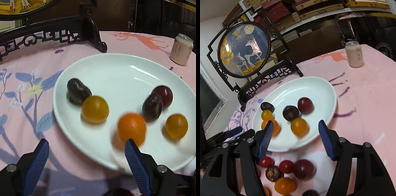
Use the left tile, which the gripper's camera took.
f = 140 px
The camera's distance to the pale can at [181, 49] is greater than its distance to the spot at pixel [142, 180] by 281 millimeters.
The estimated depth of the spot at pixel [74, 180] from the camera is 142 millimeters.
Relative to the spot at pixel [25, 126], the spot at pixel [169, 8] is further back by 673 millimeters.
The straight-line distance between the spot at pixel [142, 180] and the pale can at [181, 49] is 412 millimeters.
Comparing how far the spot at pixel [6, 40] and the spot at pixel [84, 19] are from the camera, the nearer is the spot at pixel [6, 40].
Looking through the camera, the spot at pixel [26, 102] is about 221 millimeters away.
